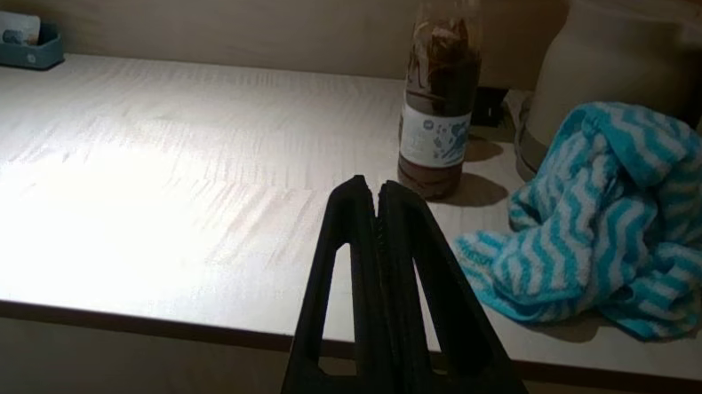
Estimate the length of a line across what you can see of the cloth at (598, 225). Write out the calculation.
Real size ≈ 16.6 cm
Endpoints: (539, 172), (698, 315)
Size in the image = √((698 − 539)² + (315 − 172)²) = 214 px
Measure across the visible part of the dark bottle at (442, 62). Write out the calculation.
Real size ≈ 6.3 cm
Endpoints: (409, 58), (479, 68)
Size in the image = √((479 − 409)² + (68 − 58)²) = 71 px
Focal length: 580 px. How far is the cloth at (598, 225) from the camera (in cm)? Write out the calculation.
Depth = focal length × real size ÷ size in the image = 580 × 16.6 ÷ 214 = 45.0 cm
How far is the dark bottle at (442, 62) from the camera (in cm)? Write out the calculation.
Depth = focal length × real size ÷ size in the image = 580 × 6.3 ÷ 71 = 51.5 cm
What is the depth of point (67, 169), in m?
0.610
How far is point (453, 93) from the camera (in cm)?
51.8
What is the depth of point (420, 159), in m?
0.558
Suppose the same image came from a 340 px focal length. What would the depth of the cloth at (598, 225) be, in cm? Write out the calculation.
Depth = focal length × real size ÷ size in the image = 340 × 16.6 ÷ 214 = 26.4 cm
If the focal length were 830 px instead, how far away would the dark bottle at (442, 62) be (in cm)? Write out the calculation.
Depth = focal length × real size ÷ size in the image = 830 × 6.3 ÷ 71 = 73.6 cm
